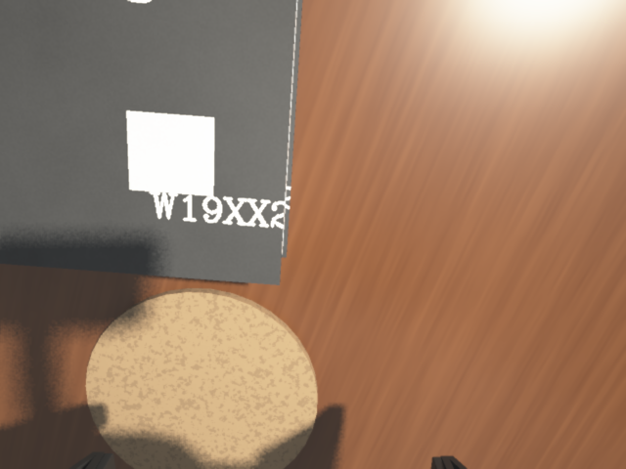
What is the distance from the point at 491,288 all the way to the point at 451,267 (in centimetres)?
1.8

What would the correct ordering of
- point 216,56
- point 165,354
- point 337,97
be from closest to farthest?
point 216,56, point 337,97, point 165,354

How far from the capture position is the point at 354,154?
148 millimetres

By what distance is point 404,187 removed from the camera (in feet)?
0.494

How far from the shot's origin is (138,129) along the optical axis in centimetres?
12.0

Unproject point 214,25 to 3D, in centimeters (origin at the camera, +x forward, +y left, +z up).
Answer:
(11.2, 2.6, 5.5)

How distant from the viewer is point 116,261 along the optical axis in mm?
130

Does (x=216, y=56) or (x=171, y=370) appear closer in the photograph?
(x=216, y=56)

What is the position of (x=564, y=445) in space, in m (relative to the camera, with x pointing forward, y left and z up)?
(0.178, -0.104, -0.087)

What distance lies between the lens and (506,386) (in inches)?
6.74

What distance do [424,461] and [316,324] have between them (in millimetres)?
78

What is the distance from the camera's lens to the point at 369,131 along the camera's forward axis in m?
0.146

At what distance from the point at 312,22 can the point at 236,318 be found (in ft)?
0.346

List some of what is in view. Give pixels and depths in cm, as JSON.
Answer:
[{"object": "coaster", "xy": [201, 384], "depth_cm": 16.9}]

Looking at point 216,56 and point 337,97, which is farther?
point 337,97

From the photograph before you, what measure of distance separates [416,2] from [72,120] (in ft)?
0.356

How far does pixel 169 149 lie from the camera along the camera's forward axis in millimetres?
121

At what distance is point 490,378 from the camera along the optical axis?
17.0cm
